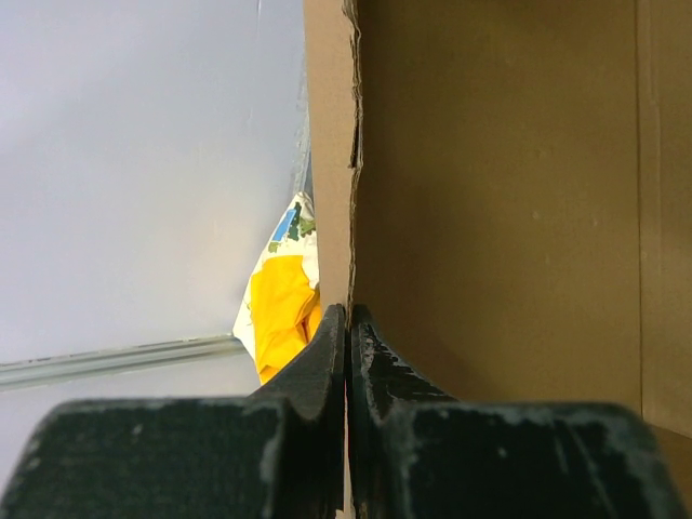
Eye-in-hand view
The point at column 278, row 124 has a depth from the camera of 627 mm.
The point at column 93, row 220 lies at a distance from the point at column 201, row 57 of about 277 mm.
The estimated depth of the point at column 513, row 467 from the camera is 30 mm.
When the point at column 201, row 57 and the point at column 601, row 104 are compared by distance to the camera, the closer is the point at column 601, row 104.
